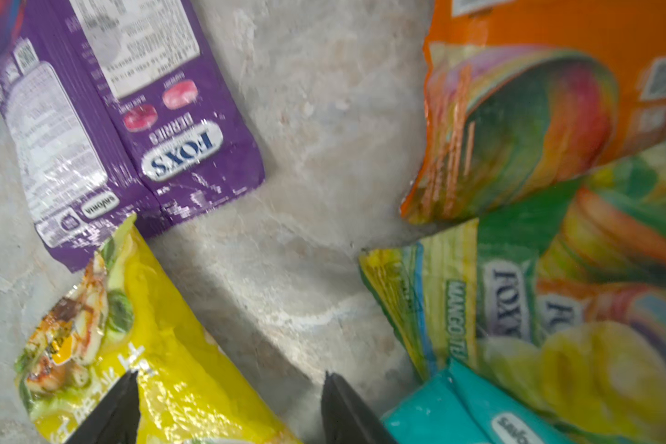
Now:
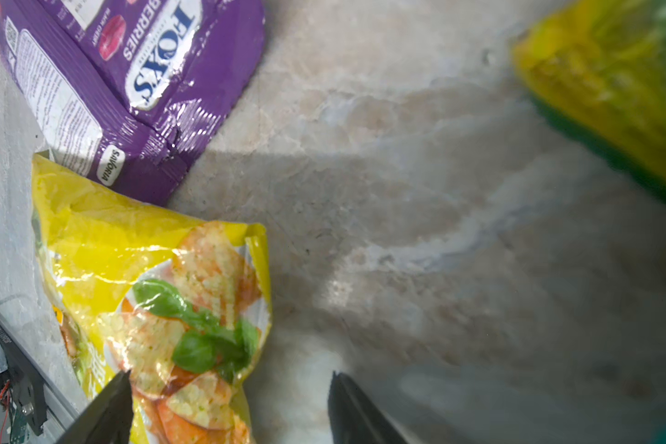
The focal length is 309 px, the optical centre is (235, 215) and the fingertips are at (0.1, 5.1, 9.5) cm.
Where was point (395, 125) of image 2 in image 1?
[309, 256]
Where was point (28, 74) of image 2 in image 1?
[35, 98]
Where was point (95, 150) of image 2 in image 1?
[91, 189]
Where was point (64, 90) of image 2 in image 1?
[77, 133]
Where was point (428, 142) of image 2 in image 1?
[322, 270]
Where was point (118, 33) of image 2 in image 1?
[147, 118]
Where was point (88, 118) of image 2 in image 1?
[96, 165]
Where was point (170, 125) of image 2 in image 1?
[168, 197]
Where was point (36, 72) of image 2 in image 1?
[48, 102]
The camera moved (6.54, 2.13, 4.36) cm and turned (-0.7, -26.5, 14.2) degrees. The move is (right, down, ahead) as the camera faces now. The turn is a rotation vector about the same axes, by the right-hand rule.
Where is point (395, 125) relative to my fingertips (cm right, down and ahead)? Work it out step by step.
Same point in image 1: (309, 256)
Lens distortion: small
Without the rotation = (309, 256) rotated by (0.7, 26.5, -14.2) degrees = (503, 217)
Shift in x = 503 - 395 = 108 px
Pixels from centre = 503 - 235 = 268 px
Depth = (focal length * move right - pixels from centre * move ahead) / shift = (309 * 6.54 - 268 * 4.36) / 108 = (2020.86 - 1168.48) / 108 = 852.38 / 108 = 7.9 cm
Right of the camera ~ 4.1 cm
Down from the camera ~ -2.1 cm
From the fingertips = (right, down, depth) - fingertips = (4.1, -2.1, 7.9) - (0.1, 5.1, 9.5) = (4.0, -7.2, -1.6) cm
Between the fingers? no
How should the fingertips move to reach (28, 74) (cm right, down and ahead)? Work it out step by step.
Same point in image 1: (35, 98)
Lens distortion: small
Without the rotation = (35, 98) rotated by (0.7, 26.5, -14.2) degrees = (181, 142)
Shift in x = 181 - 28 = 153 px
Pixels from centre = 181 - 235 = -54 px
Depth = (focal length * move right - pixels from centre * move ahead) / shift = (309 * 6.54 - (-54) * 4.36) / 153 = (2020.86 - (-235.44)) / 153 = 2256.3 / 153 = 14.7 cm
Right of the camera ~ -9.8 cm
Down from the camera ~ -6.3 cm
From the fingertips = (right, down, depth) - fingertips = (-9.8, -6.3, 14.7) - (0.1, 5.1, 9.5) = (-9.9, -11.4, 5.2) cm
Between the fingers? no
